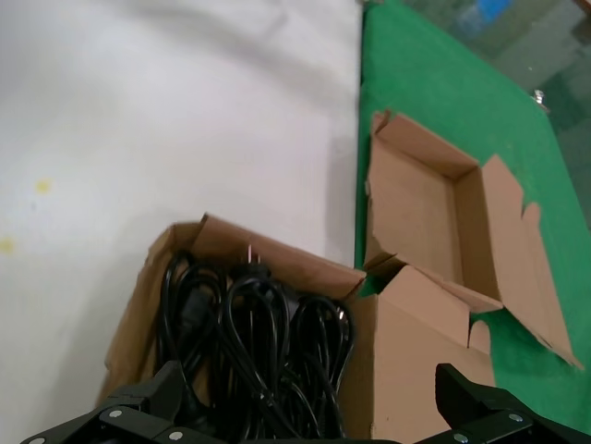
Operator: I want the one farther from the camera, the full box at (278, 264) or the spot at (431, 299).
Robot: That would be the spot at (431, 299).
